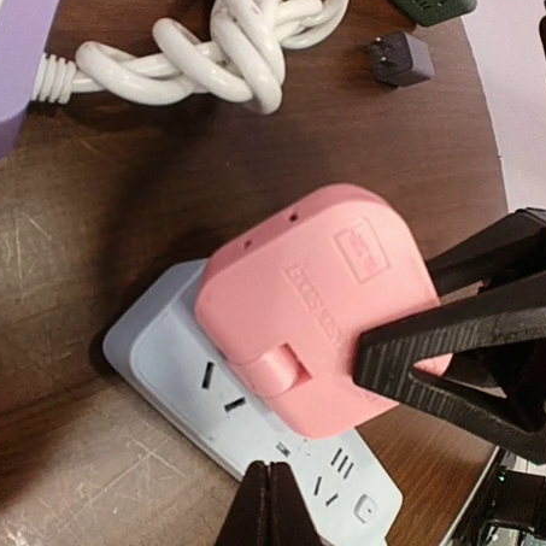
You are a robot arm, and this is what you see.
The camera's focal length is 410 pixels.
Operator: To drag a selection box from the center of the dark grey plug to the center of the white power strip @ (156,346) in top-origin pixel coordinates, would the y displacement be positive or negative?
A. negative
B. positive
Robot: B
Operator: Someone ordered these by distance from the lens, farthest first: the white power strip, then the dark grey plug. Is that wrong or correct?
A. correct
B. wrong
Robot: B
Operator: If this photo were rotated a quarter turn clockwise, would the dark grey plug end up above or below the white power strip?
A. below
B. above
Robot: A
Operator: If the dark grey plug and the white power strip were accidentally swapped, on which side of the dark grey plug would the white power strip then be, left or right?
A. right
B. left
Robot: A
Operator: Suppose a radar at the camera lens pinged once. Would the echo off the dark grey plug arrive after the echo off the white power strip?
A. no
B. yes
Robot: B
